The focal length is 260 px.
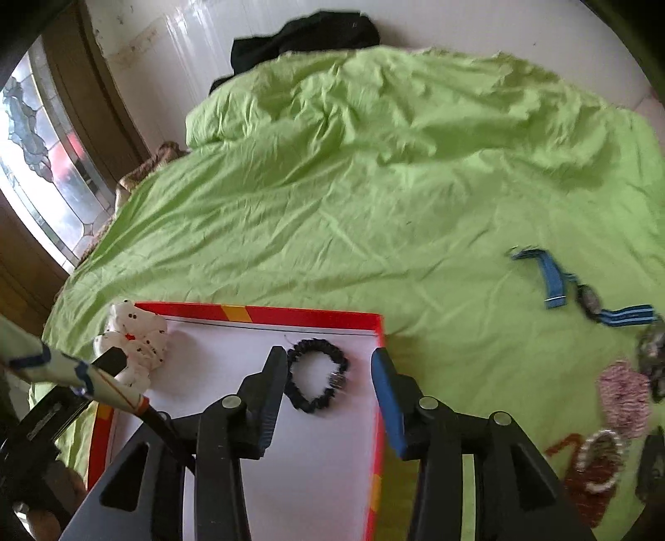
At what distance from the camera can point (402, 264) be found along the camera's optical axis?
0.235 m

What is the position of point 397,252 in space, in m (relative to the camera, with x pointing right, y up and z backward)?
(0.068, 0.034, -0.244)

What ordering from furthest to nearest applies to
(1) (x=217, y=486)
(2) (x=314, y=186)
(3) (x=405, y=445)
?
(2) (x=314, y=186) → (3) (x=405, y=445) → (1) (x=217, y=486)

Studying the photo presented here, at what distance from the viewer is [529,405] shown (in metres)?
0.138

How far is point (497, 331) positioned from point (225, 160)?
41.9cm

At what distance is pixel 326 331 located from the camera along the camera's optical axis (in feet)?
0.677

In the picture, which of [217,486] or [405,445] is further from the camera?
[405,445]

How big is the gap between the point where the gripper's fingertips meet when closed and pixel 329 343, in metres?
0.069

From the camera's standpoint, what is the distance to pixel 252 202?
0.333m

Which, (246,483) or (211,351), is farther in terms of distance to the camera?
(211,351)

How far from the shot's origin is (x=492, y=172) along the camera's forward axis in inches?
10.48

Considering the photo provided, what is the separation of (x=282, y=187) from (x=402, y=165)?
6.88 inches

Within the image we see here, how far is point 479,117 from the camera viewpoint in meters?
0.248

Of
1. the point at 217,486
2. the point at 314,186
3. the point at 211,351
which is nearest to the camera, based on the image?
the point at 217,486

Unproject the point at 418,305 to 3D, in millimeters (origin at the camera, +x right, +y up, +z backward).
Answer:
(77, -16, -210)

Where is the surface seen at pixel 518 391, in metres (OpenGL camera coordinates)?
(0.150, -0.082, -0.148)

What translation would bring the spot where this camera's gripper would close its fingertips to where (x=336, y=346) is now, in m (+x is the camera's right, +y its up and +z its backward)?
(0.006, -0.010, -0.069)

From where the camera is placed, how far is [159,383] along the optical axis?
197 mm

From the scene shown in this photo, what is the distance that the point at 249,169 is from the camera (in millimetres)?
342

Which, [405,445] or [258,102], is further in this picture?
[258,102]

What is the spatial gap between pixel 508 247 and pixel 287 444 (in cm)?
28.2

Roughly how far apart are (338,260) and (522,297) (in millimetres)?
188

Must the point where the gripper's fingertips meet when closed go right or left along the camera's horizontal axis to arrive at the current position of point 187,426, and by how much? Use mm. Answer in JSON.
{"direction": "left", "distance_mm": 44}

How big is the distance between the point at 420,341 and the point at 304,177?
281mm

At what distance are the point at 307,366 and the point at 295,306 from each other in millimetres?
60

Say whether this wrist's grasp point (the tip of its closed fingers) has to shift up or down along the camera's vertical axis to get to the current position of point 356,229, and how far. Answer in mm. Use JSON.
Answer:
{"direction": "up", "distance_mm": 99}

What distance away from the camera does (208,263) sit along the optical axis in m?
0.282
